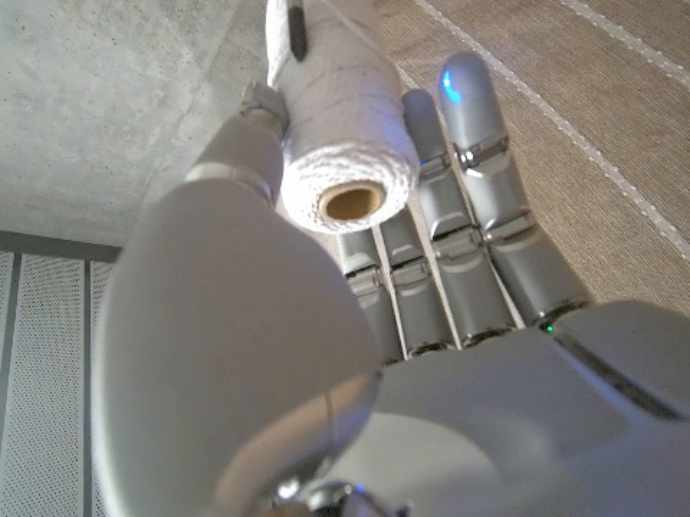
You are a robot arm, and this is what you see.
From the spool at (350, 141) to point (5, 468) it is 117cm.
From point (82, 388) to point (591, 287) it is 126cm.
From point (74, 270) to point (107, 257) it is 11cm.
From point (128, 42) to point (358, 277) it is 100cm.
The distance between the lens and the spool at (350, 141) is 10cm.
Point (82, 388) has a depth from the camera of 92cm.
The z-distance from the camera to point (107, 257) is 117cm.
